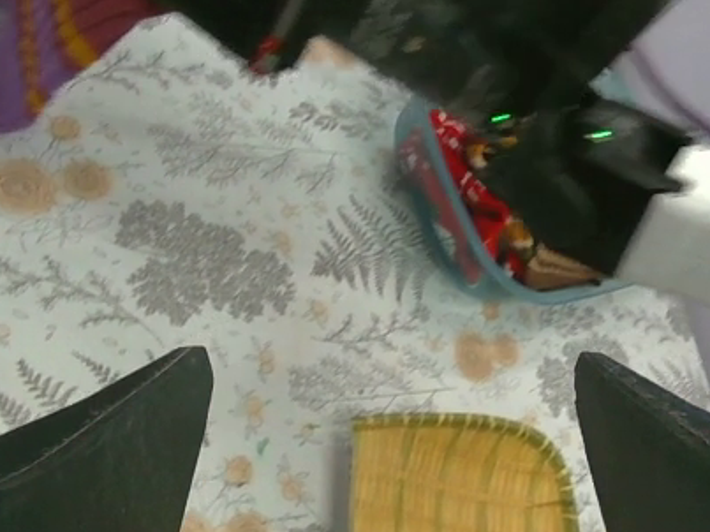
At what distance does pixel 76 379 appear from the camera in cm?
40.8

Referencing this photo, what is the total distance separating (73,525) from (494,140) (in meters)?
0.282

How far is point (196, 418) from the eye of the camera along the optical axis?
14.2cm

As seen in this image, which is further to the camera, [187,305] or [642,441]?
[187,305]

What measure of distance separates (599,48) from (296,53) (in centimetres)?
13.2

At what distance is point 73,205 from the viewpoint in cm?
45.0

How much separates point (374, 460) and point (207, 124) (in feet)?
0.911

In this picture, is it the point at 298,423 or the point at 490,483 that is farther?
the point at 490,483

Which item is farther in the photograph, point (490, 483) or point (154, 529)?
point (490, 483)

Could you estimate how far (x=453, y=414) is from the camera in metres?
0.506

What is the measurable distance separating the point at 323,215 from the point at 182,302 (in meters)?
0.144

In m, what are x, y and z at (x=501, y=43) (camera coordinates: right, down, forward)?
(0.066, -0.100, 0.308)

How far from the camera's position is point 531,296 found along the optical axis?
544mm

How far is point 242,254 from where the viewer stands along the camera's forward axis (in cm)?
50.4

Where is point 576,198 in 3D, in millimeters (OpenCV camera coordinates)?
(99, -30, 302)

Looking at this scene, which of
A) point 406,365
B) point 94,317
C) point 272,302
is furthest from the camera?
point 406,365

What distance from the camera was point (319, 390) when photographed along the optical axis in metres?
0.494

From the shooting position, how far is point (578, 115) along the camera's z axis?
324 mm

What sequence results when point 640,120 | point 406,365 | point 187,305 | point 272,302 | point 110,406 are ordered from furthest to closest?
point 406,365 > point 272,302 > point 187,305 > point 640,120 > point 110,406

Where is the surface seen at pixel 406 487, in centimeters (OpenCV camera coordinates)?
(3.6, 15.5, 47.9)

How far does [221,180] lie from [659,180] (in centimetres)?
32.2

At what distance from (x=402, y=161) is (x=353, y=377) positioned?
0.672 ft

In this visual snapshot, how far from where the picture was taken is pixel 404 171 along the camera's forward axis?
61.3 cm
